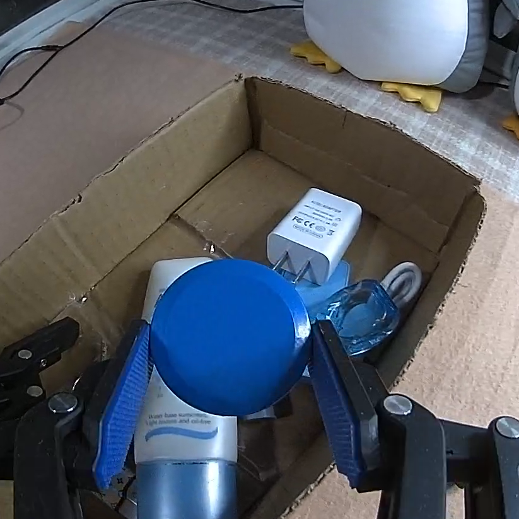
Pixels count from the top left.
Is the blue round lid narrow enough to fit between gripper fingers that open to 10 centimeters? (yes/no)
Yes
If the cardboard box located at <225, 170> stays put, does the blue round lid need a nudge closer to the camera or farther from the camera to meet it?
farther
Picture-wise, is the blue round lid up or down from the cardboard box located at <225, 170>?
down
